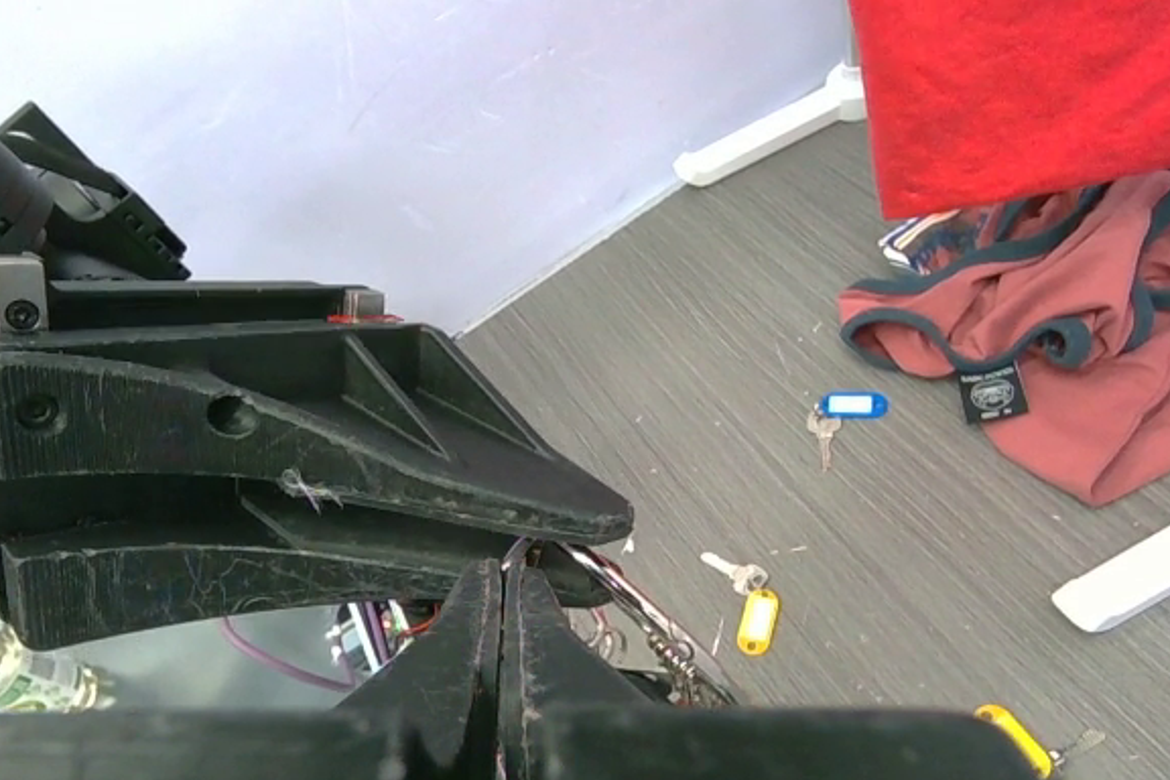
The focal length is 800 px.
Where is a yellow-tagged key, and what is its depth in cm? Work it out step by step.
Pixel: (758, 620)
Endpoints: (749, 655), (766, 590)
Span in pixels = sqrt((766 - 749)^2 + (655 - 590)^2) = 67 px
True span ≈ 4.7 cm
Distance = focal length * true span / span in pixels = 800 * 4.7 / 67 = 56.1 cm
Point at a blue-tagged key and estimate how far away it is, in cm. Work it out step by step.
Pixel: (848, 405)
Endpoints: (819, 404), (888, 404)
Span in pixels = 888 - 819 = 69 px
True span ≈ 5.0 cm
Distance = focal length * true span / span in pixels = 800 * 5.0 / 69 = 58.0 cm
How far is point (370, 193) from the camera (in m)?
0.759
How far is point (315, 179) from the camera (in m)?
0.730
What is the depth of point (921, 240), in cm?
63.5
